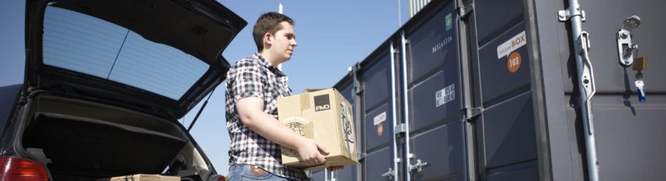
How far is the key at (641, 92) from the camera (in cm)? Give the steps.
Opposite edges: (639, 80), (642, 102)
Real size ≈ 12.0 cm
Size in the image = √((642 - 639)² + (102 - 80)²) = 22 px
Focal length ≈ 520 px
Depth = focal length · real size / size in the image = 520 · 12.0 / 22 = 283.6 cm
